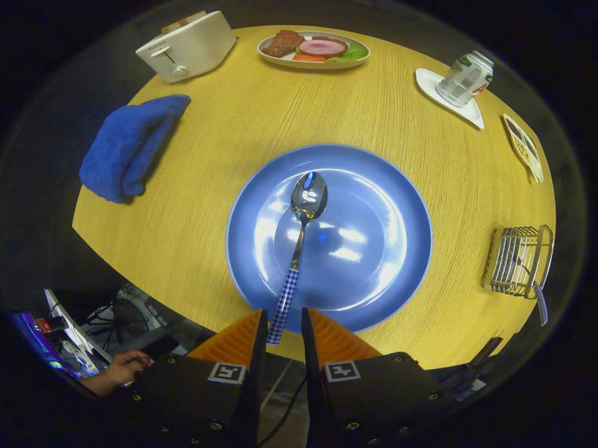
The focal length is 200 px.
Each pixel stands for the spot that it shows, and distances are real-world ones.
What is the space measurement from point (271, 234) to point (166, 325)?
75.5 cm

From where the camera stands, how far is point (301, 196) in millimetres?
191

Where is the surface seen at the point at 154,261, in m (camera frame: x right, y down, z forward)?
(-0.190, 0.056, 0.217)

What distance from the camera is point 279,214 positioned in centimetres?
20.1

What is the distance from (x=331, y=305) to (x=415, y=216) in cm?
13.5

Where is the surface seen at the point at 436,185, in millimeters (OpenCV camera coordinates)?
(168, -56, 204)

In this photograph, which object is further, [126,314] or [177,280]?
[126,314]

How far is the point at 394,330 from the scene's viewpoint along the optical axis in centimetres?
18.9

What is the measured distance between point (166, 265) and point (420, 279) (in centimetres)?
29.1

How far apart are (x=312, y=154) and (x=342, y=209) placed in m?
0.070

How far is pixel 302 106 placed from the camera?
22.5cm

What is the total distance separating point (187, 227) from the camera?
0.715 feet

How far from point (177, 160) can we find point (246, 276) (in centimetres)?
19.9

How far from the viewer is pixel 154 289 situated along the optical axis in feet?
0.703

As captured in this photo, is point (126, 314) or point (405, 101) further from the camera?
point (126, 314)

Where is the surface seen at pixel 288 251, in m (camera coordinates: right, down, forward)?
(-0.010, 0.031, 0.199)

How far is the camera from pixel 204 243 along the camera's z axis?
0.704 feet

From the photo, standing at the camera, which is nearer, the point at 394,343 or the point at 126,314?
the point at 394,343

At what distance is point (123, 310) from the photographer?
0.836 m

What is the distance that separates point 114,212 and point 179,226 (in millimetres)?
155

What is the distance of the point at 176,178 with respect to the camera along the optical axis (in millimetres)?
226
